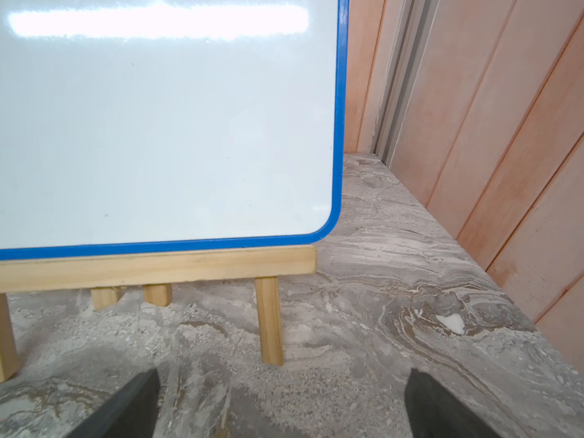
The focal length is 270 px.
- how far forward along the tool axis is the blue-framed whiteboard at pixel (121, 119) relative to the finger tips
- ~88 millimetres
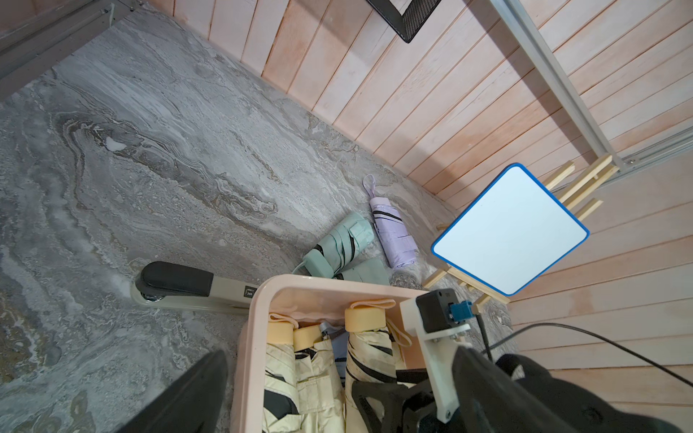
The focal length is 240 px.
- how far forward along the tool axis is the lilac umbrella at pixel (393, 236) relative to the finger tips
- ~382 millimetres
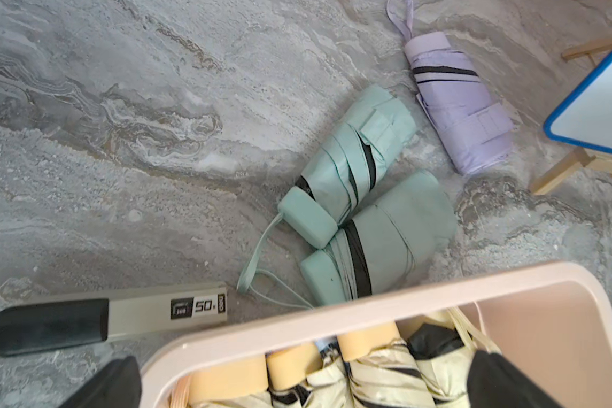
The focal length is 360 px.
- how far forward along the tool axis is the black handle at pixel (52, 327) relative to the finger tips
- ~92 millimetres
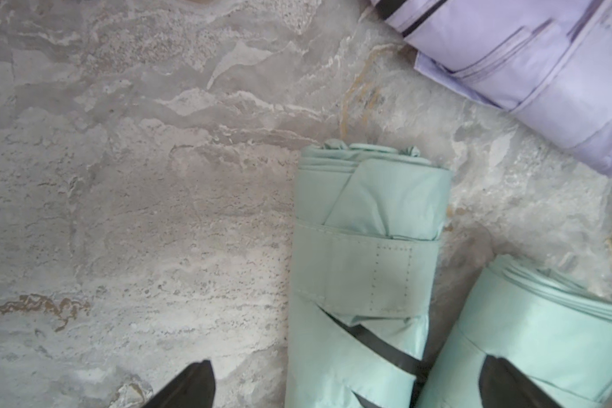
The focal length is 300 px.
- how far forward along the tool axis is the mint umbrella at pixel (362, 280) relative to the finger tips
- ~29 millimetres
